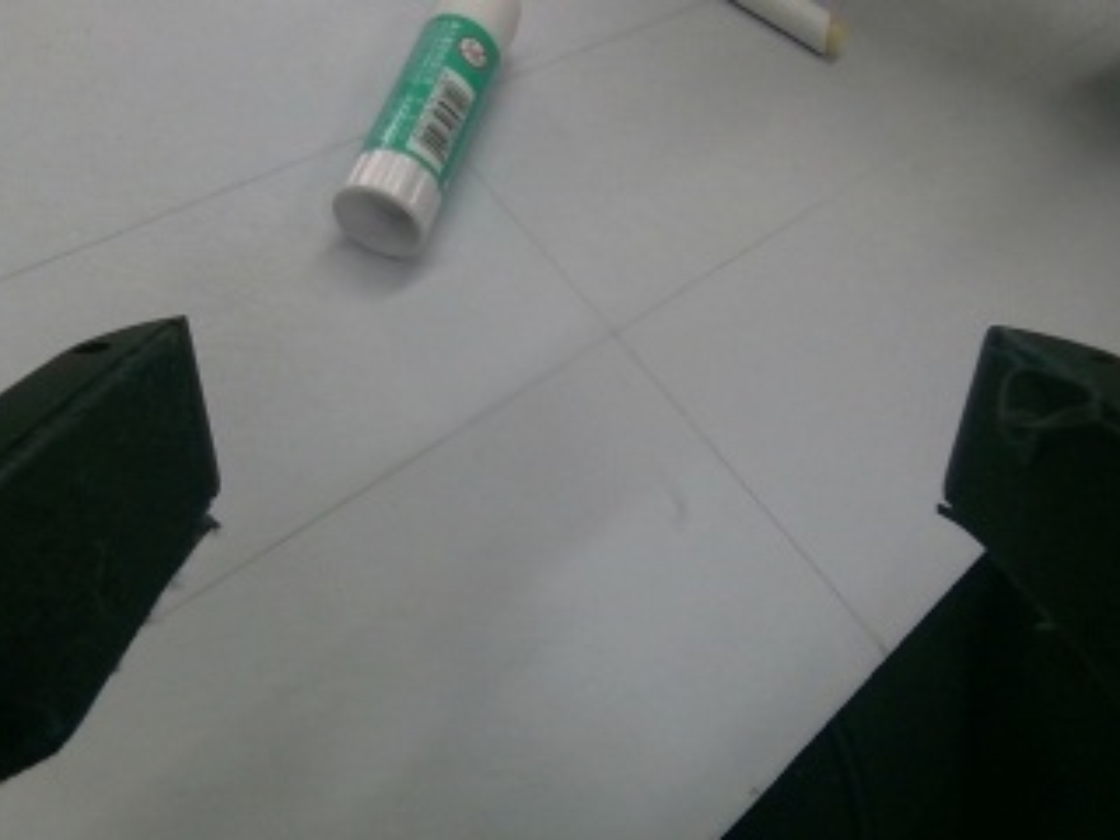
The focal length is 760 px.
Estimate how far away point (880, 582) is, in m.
0.20
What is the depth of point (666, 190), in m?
0.24
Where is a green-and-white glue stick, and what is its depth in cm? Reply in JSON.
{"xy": [428, 103], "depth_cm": 20.1}
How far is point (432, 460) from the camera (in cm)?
18.4
